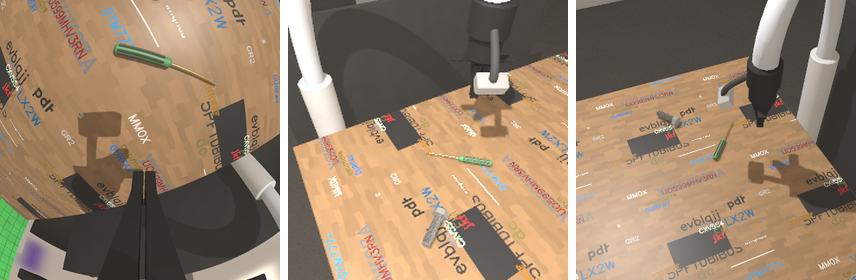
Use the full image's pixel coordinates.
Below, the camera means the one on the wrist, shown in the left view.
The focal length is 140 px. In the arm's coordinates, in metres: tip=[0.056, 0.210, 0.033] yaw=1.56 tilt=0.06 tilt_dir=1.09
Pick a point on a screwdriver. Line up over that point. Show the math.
Screwdriver: pixel (151, 57)
Going straight down, the gripper lands at: (141, 124)
Error right in the image ≈ 0.009 m
Error up in the image ≈ 0.090 m
Image right, in the arm's axes = (cos(yaw), sin(yaw)) = (cos(1.56), sin(1.56)) = (0.011, 1.000)
Image up, in the arm's axes = (-sin(yaw), cos(yaw)) = (-1.000, 0.011)
Move = error right · image right + error up · image up = 0.009 · (0.011, 1.000) + 0.090 · (-1.000, 0.011) = (-0.090, 0.010) m
Target = tip + move = (0.056, 0.210) + (-0.090, 0.010) = (-0.034, 0.220) m
Distance to move = √((-0.090)² + 0.010²) = 0.091 m
Already lined up (within 0.02 m)? 0.091 ≥ 0.02, so no
